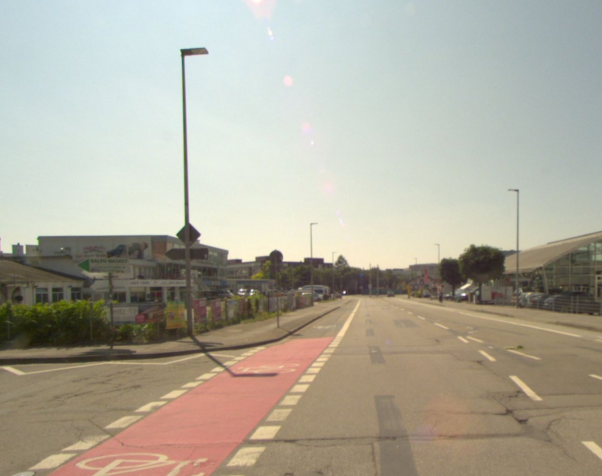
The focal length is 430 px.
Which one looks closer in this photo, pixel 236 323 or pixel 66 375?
pixel 66 375

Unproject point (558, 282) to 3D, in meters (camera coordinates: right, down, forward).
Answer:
(44.64, 7.35, 67.19)

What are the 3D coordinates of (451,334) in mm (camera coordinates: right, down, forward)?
(5488, 3440, 14409)

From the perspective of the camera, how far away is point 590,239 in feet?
143

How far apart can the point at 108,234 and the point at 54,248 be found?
332 inches

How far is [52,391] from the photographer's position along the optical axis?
8.39 meters

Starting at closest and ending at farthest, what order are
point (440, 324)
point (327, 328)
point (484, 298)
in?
point (440, 324) → point (327, 328) → point (484, 298)

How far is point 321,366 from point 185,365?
3.24 meters

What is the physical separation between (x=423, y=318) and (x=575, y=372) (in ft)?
48.1

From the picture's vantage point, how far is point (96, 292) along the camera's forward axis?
53.9m

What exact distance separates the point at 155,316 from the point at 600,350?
1250 centimetres

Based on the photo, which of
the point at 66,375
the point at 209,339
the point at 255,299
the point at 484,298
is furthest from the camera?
the point at 484,298

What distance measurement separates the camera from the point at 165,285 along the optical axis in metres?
57.7

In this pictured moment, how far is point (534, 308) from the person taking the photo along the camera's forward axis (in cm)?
2779

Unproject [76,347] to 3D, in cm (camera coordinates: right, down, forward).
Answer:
(-605, 313, 1275)

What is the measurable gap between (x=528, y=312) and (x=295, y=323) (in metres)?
15.6

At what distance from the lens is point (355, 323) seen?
835 inches

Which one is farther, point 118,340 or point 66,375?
point 118,340

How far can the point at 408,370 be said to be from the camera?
27.0 feet

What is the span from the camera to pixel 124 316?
44.9ft

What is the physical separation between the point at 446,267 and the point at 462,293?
6.51m

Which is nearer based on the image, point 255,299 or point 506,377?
point 506,377

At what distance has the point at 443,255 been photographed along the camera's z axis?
2327 inches
